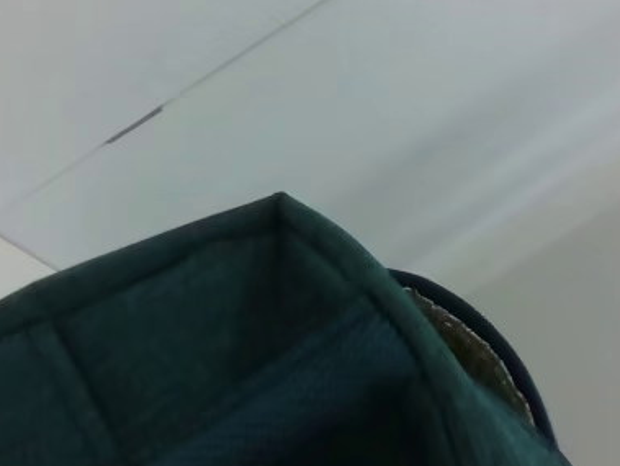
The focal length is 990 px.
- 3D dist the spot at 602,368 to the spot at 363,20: 1.092 m
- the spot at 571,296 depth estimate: 1.644 m
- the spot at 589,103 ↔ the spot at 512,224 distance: 0.313 m
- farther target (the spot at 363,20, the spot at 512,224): the spot at 512,224
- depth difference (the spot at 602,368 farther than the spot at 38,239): 0.911 m
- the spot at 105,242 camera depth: 0.765 m
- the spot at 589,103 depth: 1.104 m
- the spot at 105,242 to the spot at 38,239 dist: 0.067 m
